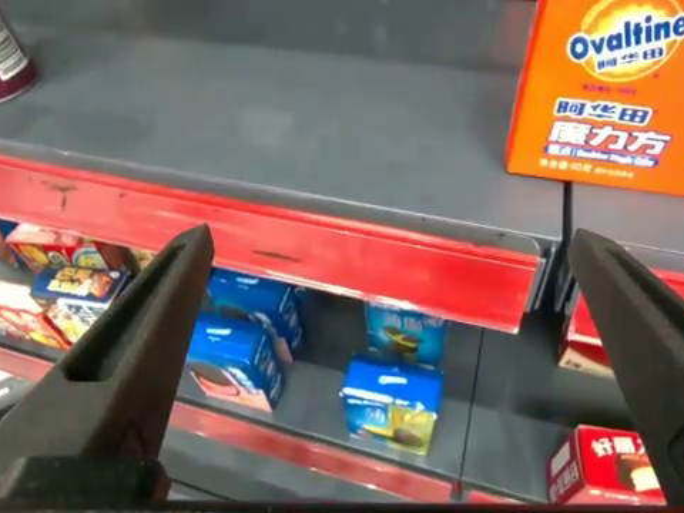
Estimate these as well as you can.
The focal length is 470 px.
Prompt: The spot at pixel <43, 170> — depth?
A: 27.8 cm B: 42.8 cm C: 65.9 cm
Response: A

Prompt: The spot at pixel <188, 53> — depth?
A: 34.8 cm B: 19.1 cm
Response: A

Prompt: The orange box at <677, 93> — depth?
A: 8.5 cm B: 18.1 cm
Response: B

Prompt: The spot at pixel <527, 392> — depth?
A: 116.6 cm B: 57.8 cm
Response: B

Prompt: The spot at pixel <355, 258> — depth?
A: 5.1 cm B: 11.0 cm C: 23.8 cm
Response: C

